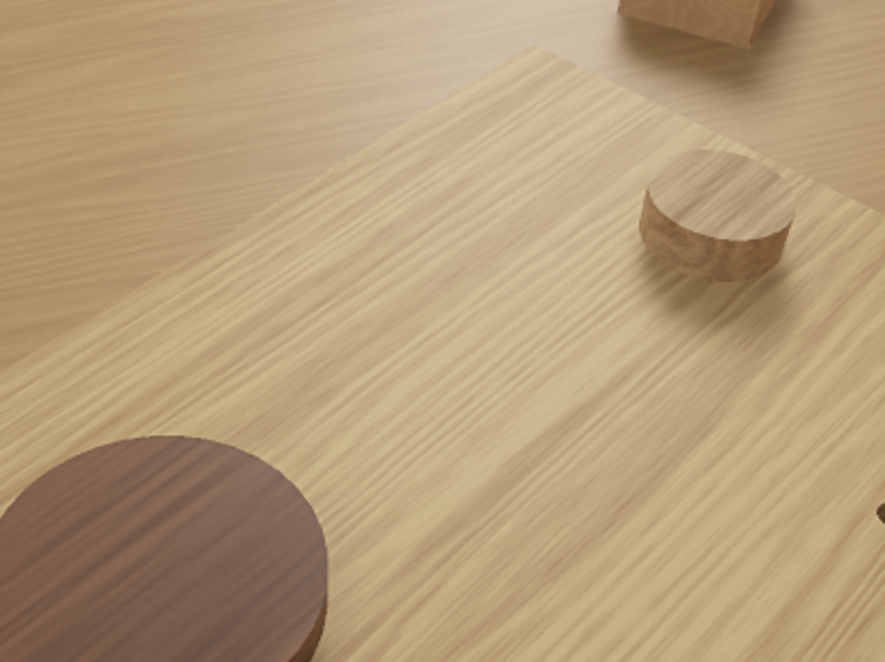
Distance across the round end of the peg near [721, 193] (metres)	0.03
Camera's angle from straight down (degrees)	46
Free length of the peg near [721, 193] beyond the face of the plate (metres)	0.01
